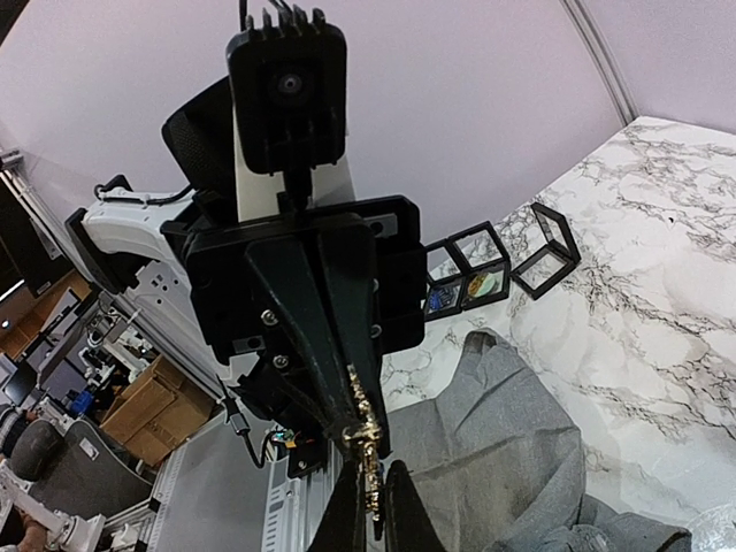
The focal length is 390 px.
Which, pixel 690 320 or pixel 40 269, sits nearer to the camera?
pixel 690 320

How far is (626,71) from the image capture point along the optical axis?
0.533m

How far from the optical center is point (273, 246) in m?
0.132

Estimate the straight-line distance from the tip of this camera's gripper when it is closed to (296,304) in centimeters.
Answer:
5.5

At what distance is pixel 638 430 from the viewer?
250 mm

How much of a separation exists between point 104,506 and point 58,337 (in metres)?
2.926

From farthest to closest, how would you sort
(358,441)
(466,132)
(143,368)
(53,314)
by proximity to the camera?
(53,314), (143,368), (466,132), (358,441)

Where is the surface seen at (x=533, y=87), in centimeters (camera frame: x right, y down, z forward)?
(28.5, -32.6, 59.2)

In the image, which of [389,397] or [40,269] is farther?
[40,269]

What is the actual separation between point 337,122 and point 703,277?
39.1 centimetres

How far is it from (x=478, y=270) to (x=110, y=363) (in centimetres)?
353.5

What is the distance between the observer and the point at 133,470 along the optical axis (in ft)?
4.066

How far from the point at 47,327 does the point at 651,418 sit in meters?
4.508

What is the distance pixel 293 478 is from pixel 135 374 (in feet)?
3.277

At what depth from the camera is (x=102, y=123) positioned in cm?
54.9

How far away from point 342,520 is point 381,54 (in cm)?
62.3

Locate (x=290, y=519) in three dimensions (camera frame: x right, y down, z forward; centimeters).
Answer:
(-10.4, 32.1, 44.0)

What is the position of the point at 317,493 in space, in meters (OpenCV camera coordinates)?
(-0.067, 0.284, 0.452)

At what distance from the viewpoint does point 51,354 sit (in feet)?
2.162

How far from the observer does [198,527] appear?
533 mm

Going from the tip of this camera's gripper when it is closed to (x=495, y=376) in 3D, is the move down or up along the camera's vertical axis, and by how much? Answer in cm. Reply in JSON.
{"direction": "down", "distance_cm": 3.4}

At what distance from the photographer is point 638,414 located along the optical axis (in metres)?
0.261

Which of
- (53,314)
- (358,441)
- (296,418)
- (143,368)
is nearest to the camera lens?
(358,441)

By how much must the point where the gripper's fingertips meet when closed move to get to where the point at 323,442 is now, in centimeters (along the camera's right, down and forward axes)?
(-6.5, 18.0, 41.7)

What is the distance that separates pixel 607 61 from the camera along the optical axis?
54.9 centimetres

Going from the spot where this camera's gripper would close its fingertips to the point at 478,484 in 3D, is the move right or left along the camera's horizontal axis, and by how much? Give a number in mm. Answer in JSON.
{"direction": "right", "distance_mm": 87}

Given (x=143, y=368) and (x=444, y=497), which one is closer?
(x=444, y=497)
